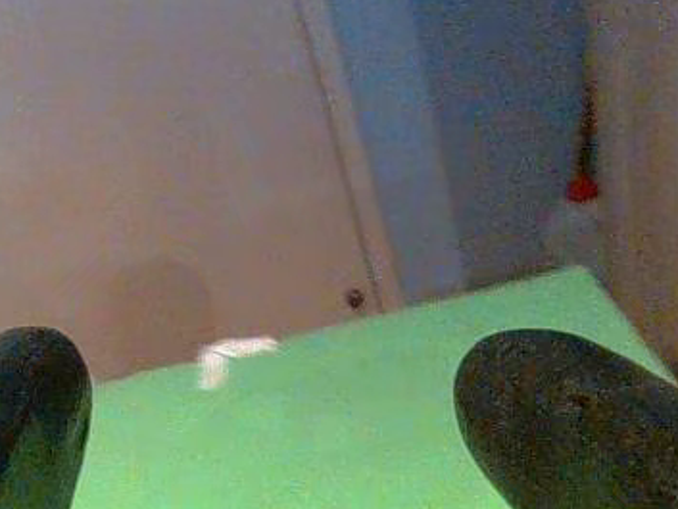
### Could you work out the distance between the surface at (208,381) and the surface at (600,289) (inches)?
approx 9.5 inches

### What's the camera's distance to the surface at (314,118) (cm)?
Somewhere near 101.5 centimeters.

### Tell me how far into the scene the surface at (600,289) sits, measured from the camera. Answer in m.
I'd say 0.478 meters.

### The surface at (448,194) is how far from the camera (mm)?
Close to 1066 millimeters.

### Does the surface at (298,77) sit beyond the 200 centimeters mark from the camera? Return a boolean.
false

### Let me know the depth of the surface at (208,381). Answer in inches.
About 19.1 inches.

